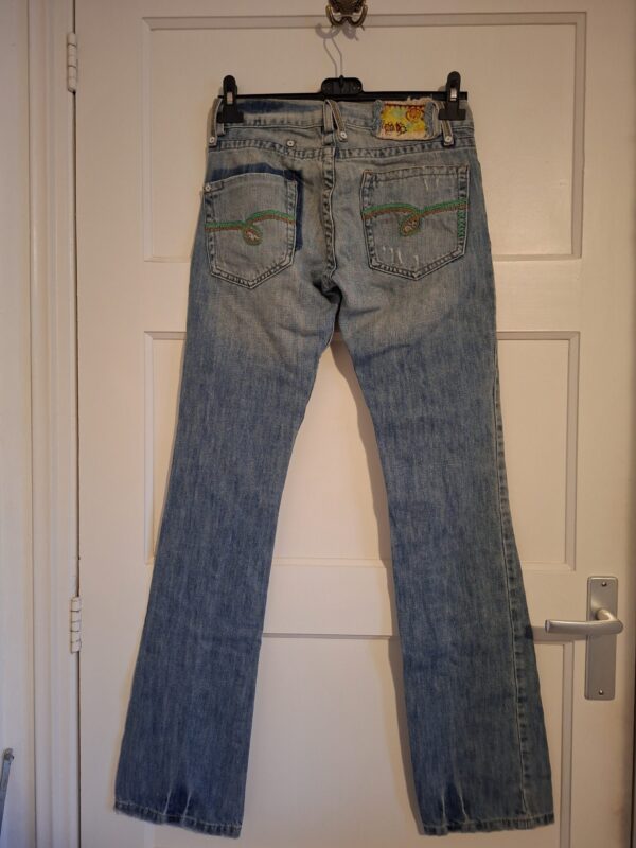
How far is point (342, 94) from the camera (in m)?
0.76
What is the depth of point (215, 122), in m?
0.77
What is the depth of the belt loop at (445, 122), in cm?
77.0
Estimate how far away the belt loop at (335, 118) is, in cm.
77.0
